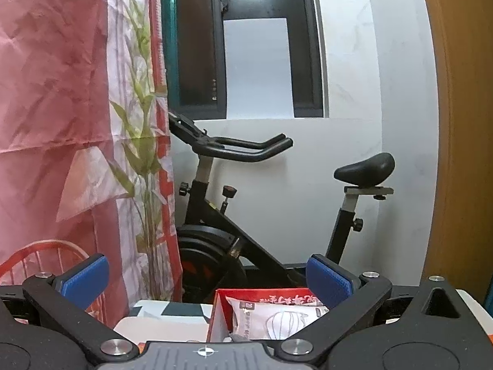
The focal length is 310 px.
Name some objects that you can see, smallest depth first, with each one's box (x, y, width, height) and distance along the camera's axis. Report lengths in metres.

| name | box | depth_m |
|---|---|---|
| white plastic packet | [226, 297, 103, 43] | 0.534 |
| red cardboard box | [207, 288, 110, 54] | 0.560 |
| black exercise bike | [169, 111, 226, 192] | 1.161 |
| white paper sheet | [224, 18, 70, 101] | 1.438 |

